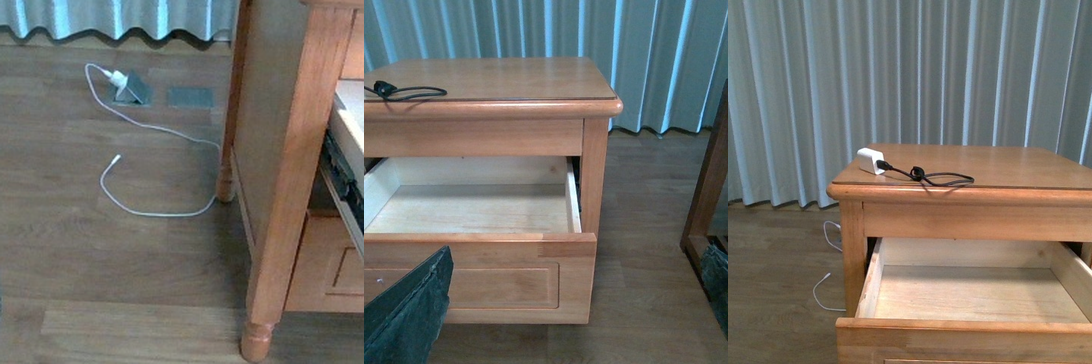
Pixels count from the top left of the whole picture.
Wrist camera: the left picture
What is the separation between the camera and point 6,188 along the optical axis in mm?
1027

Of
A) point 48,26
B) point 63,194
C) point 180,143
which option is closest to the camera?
point 63,194

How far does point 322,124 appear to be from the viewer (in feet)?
1.65

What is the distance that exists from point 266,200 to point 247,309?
0.556ft

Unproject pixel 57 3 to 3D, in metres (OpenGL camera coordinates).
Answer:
(-0.362, 0.520, -1.556)

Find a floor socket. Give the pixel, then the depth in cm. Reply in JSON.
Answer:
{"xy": [130, 88], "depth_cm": 138.4}

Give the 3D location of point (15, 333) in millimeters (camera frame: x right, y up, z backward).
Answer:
(-233, -212, -749)

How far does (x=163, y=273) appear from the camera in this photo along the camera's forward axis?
2.828 feet

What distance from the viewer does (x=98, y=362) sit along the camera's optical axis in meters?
0.72

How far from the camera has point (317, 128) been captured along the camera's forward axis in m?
0.50

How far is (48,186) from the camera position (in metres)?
1.04

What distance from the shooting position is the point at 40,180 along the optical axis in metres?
1.05

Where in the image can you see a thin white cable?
[117,159]

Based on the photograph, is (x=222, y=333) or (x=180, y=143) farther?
(x=180, y=143)

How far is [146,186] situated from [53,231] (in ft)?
0.69

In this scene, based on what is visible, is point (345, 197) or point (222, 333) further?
point (222, 333)

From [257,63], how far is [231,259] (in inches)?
13.77

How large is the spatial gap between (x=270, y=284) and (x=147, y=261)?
29.8 cm

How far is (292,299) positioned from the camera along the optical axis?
64.6 cm
